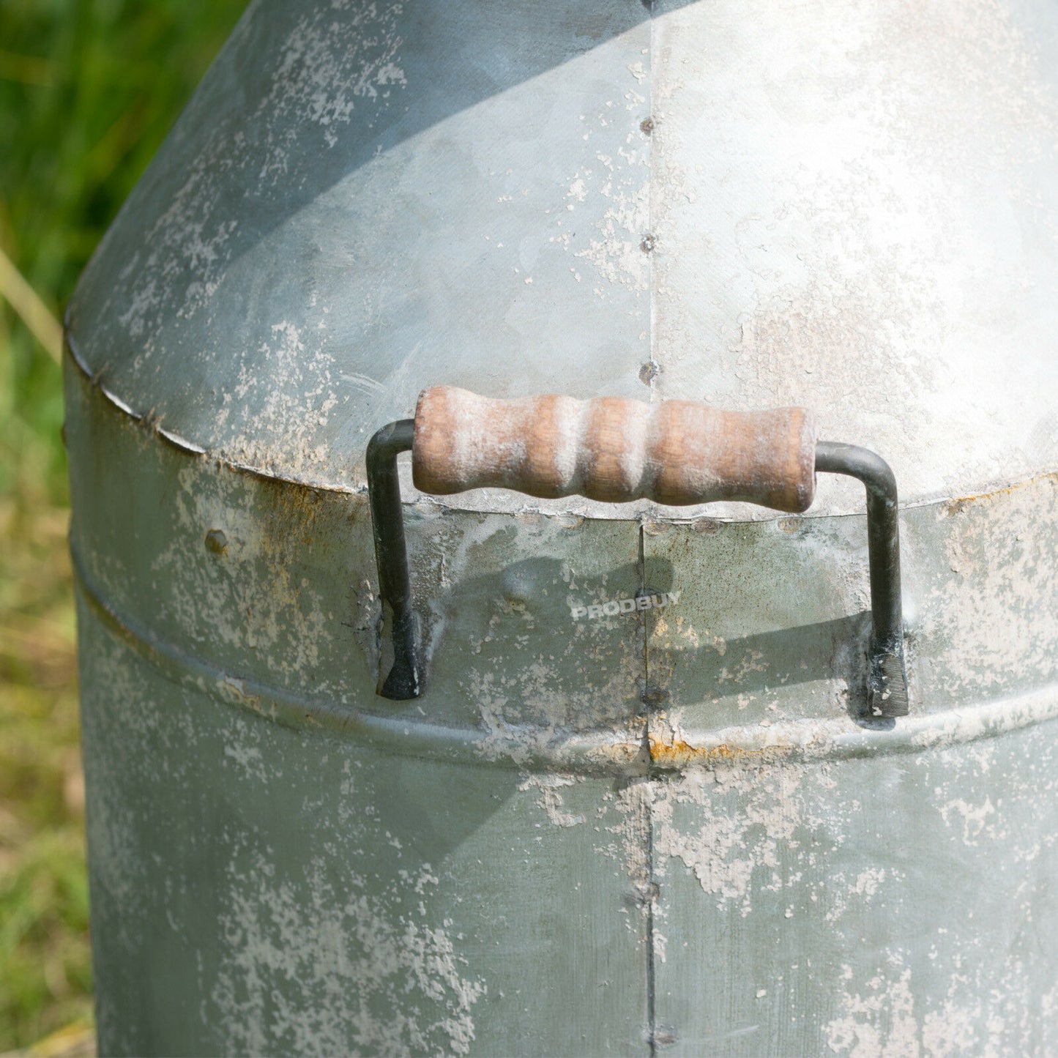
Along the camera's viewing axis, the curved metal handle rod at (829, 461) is 20.1 in out.
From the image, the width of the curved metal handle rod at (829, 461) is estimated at 5.0 in.
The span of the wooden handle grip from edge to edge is 0.9 in.
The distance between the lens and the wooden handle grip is 19.5 in.
